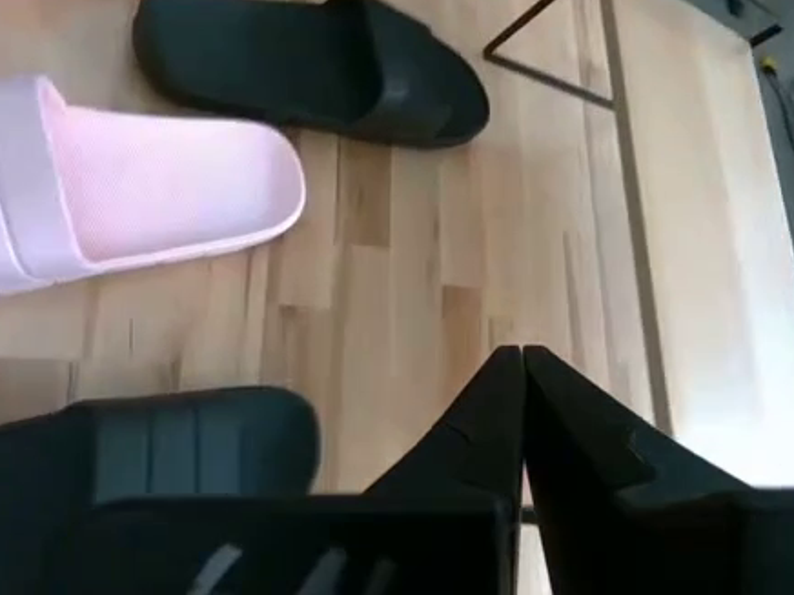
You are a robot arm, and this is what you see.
A laser rangefinder at the camera fires one pulse that strikes both the black slide seen at (334, 66) and the pink slide seen at (42, 193). Does the reflection off the black slide seen at (334, 66) come back later? Answer in JSON.
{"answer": "yes"}
Seen from the camera, is the motion left or right when the hand shifts sideways from where the pink slide seen at (42, 193) is to where the black slide seen at (334, 66) is? Answer in JSON.
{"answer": "right"}
If this photo were rotated 180 degrees, which would then sit nearer the bottom edge, the black slide seen at (334, 66) or the pink slide seen at (42, 193)? Answer in JSON.
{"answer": "the black slide"}
After a horizontal flip of the image, would the black slide seen at (334, 66) sit on the right side of the pink slide seen at (42, 193)? Answer in JSON.
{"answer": "no"}
If the photo were flipped upside down, which of the pink slide seen at (42, 193) or the black slide seen at (334, 66) would end up nearer the bottom edge? Answer in JSON.
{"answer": "the black slide"}
